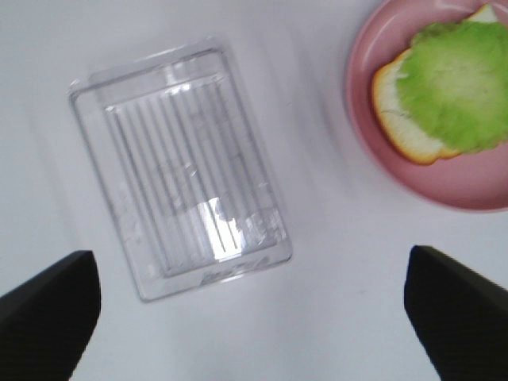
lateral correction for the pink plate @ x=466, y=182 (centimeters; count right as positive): 19.5
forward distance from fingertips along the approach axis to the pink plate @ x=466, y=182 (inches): 8.8
